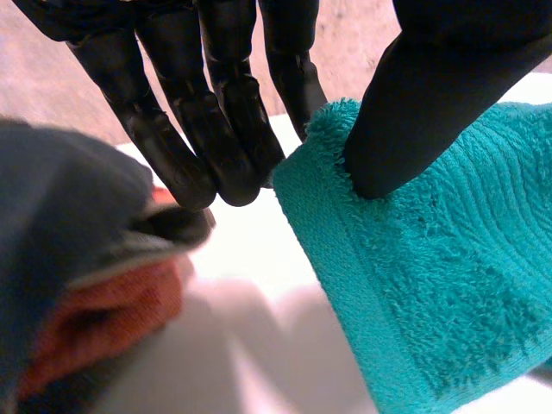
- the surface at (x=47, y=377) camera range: 161 millimeters
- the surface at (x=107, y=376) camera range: 179 millimeters
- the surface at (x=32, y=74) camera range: 525 millimeters
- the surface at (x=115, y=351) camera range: 184 millimeters
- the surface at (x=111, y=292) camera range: 182 millimeters
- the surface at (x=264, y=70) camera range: 652 millimeters
